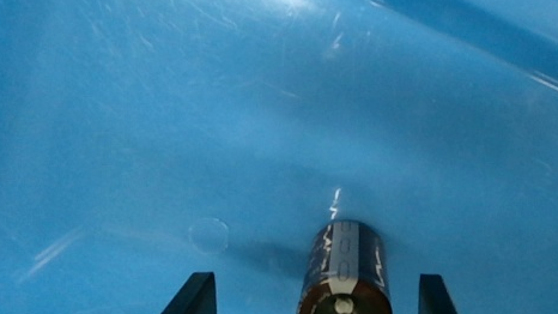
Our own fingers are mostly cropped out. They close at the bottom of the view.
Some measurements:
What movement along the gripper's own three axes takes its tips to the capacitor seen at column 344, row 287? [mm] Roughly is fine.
Right: 10mm / up: 17mm / back: 20mm.
